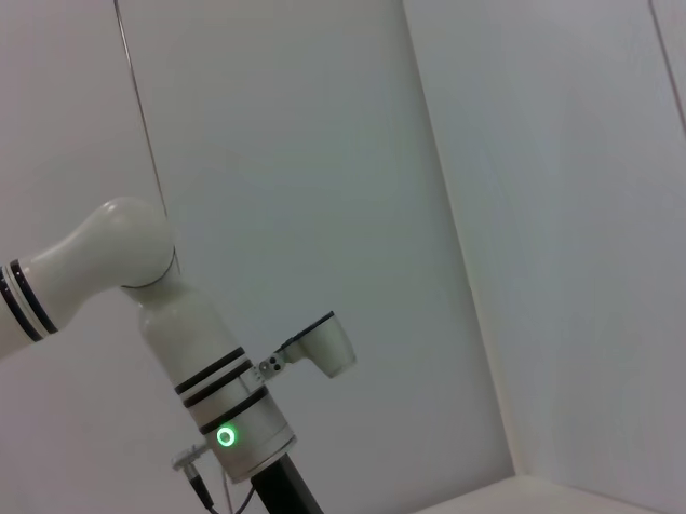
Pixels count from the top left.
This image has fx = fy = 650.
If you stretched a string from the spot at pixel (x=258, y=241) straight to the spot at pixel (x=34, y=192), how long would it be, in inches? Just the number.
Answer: 11.0
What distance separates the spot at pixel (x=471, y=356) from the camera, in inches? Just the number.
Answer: 39.3
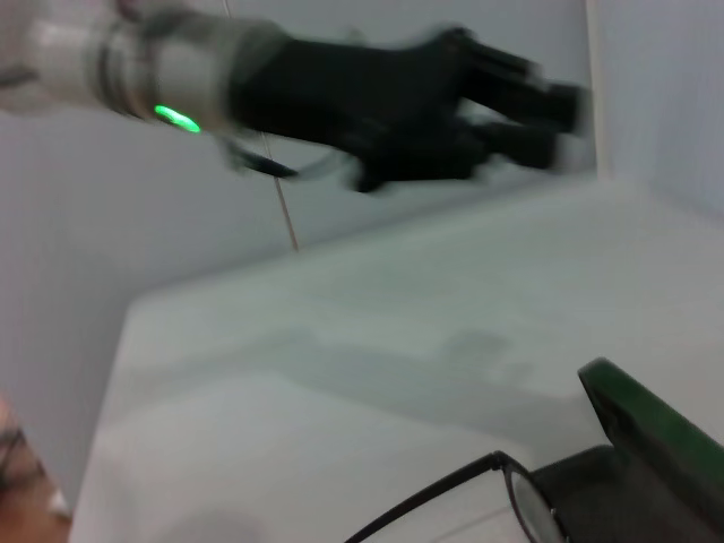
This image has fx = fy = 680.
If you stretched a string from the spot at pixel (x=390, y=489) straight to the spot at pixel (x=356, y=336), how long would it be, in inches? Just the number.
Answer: 8.3
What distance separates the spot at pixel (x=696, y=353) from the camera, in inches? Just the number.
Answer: 22.2
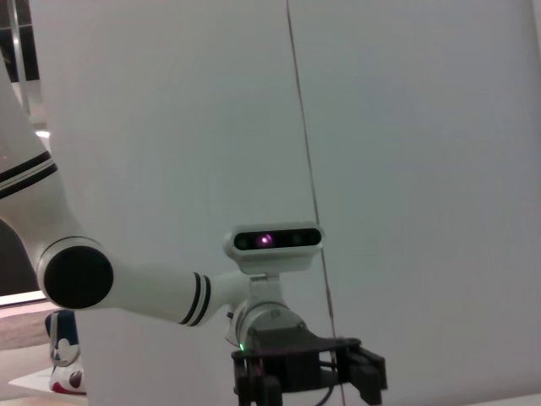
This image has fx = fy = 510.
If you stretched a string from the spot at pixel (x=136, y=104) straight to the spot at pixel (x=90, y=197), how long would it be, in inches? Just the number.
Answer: 6.4
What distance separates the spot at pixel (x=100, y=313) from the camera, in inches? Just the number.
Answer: 31.2
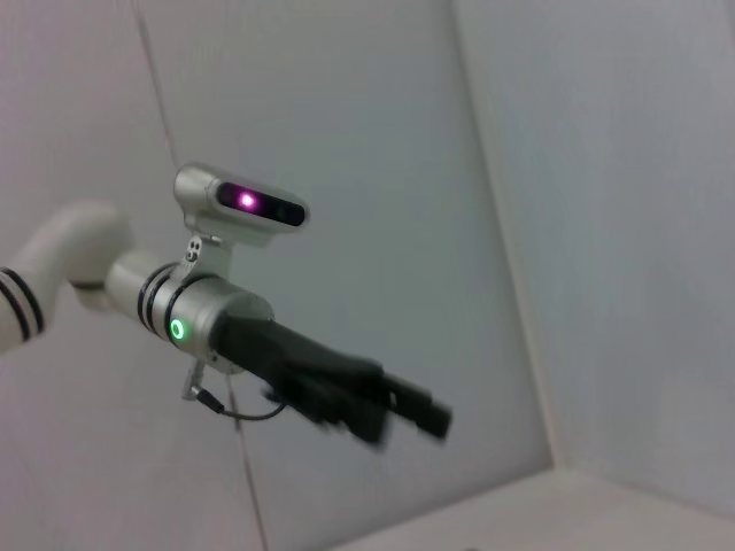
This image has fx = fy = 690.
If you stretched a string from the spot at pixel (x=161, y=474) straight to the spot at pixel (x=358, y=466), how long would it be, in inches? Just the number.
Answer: 9.5
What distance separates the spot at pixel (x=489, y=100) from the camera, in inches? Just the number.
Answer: 38.3
